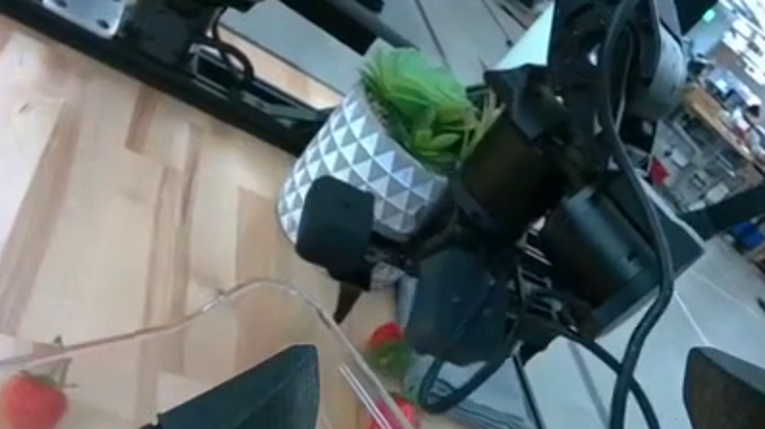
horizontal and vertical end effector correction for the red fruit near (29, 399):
left 0.196 m / down 0.094 m
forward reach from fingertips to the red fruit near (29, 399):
0.140 m
